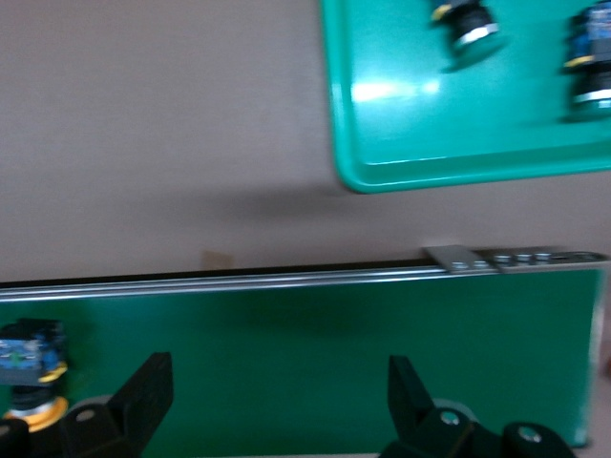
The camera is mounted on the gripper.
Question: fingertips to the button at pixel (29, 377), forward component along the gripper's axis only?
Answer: Around 110mm to go.

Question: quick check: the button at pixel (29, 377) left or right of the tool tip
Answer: Left, no doubt.

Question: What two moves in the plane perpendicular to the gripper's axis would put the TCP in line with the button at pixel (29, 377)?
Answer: The gripper should go 200mm left and 65mm down.

